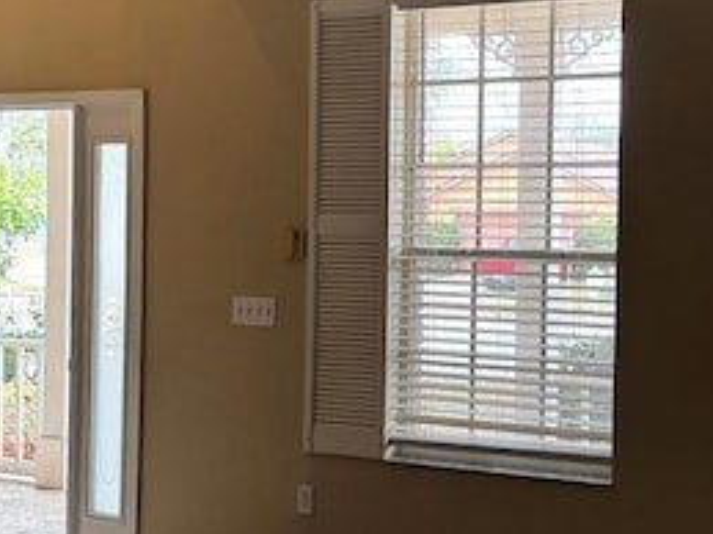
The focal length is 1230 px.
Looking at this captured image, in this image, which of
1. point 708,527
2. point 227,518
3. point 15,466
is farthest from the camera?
point 15,466

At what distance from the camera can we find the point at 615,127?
406 cm

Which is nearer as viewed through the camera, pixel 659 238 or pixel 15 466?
pixel 659 238

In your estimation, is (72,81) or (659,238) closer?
(659,238)

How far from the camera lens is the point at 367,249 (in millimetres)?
4558

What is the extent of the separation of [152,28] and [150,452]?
5.62 feet

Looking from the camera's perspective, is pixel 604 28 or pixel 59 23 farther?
pixel 59 23

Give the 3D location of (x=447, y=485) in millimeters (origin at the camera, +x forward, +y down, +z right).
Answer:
(4402, 781, 328)

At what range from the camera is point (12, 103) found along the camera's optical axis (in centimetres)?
536

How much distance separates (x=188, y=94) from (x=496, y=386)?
1.72m

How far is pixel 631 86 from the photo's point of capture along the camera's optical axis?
401 centimetres

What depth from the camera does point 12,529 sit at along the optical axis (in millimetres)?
6200

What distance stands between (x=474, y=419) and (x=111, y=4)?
2272 mm

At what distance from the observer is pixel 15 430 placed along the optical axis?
7329mm

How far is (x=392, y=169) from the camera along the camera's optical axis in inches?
177

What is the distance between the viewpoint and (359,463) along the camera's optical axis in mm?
4594

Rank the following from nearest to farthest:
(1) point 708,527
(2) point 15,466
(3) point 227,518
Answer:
(1) point 708,527, (3) point 227,518, (2) point 15,466

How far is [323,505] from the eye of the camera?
15.4 feet

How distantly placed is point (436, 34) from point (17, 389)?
399cm

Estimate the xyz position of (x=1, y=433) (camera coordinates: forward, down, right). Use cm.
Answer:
(739, 96, -205)

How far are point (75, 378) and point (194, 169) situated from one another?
3.47ft

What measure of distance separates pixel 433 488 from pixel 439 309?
0.64 metres

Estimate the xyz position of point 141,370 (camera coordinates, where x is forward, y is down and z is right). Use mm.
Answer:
(5115, 418, -865)
